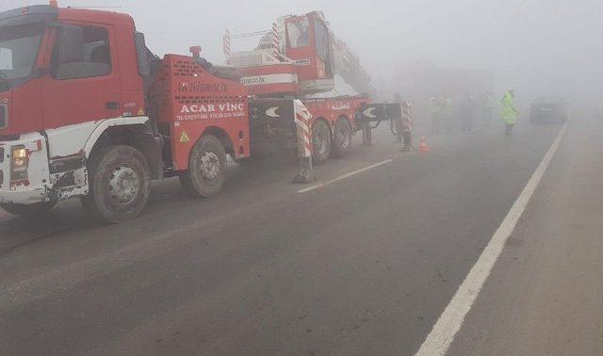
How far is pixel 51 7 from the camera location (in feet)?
17.7

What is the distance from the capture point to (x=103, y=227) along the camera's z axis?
19.7 ft

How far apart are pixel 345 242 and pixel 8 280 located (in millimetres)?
3174

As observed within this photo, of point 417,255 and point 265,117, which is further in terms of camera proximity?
point 265,117

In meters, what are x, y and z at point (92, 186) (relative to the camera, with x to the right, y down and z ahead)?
(-2.55, 0.11, 5.88)

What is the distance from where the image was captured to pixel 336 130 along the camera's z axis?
12094 millimetres

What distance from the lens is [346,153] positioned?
41.3 feet

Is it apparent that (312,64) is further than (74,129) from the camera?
Yes

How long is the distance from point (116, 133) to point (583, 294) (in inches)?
220

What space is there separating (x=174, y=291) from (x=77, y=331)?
0.81 metres

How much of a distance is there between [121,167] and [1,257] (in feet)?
5.68

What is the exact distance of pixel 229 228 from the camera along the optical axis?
570 cm

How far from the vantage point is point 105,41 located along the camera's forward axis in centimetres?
600

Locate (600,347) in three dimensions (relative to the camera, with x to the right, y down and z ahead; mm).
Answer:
(1821, 1030, 2934)

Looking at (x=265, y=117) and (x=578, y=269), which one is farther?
(x=265, y=117)

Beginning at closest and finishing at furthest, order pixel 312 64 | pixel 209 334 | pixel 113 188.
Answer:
pixel 209 334 < pixel 113 188 < pixel 312 64

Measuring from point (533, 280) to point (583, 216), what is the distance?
2.57m

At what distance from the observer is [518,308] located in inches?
137

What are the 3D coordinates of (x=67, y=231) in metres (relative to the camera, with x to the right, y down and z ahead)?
(-2.86, 0.65, 5.88)

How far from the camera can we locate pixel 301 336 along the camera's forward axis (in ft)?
10.3

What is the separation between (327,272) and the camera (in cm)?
422

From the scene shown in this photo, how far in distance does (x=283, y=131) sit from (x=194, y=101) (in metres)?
2.81

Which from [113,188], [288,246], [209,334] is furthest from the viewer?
[113,188]
